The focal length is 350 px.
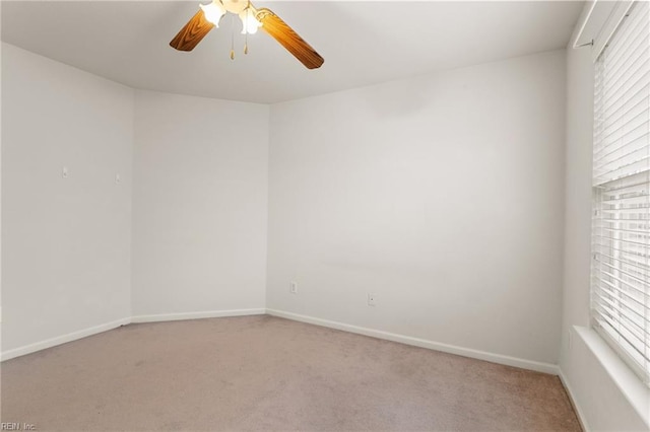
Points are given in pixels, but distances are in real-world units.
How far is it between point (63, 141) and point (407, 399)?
341cm

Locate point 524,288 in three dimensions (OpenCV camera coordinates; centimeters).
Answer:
(151, 55, 262)

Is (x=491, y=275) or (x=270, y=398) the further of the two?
(x=491, y=275)

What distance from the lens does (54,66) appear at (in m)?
2.92

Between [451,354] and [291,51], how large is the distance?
102 inches

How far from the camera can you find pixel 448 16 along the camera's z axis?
2.15 metres

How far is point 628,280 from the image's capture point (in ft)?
5.34

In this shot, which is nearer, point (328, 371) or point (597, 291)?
point (597, 291)

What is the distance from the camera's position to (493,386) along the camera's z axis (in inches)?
90.7

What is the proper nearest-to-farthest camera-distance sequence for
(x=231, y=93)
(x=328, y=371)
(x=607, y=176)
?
1. (x=607, y=176)
2. (x=328, y=371)
3. (x=231, y=93)

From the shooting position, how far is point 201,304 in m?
3.78

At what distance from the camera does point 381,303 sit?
3.24 m

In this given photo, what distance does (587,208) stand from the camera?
198 cm

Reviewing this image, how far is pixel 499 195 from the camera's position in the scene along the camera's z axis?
271cm

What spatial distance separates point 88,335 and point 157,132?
2.08m

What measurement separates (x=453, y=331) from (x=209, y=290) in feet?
8.26

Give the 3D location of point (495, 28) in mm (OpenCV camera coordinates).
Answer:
(1123, -1237, 2281)

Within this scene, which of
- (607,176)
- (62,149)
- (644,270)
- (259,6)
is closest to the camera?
(644,270)

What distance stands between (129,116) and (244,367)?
2761 mm

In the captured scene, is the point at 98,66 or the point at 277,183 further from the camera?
the point at 277,183

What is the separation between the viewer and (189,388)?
2.22m

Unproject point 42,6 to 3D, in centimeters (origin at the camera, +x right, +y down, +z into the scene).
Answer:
(-177, -131, 216)

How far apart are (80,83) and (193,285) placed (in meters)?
2.20
